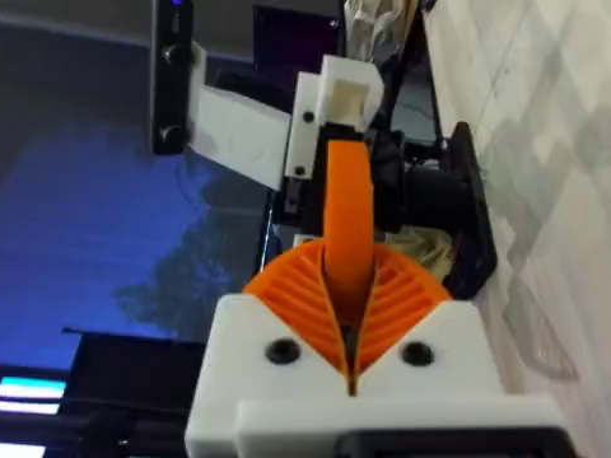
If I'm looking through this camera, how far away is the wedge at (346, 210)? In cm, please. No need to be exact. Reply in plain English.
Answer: Approximately 18 cm.
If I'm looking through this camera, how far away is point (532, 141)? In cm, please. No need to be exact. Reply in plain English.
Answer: Approximately 37 cm.
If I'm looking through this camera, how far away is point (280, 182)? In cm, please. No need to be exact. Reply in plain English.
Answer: Approximately 35 cm.
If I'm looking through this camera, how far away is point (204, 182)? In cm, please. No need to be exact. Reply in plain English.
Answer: Approximately 280 cm.
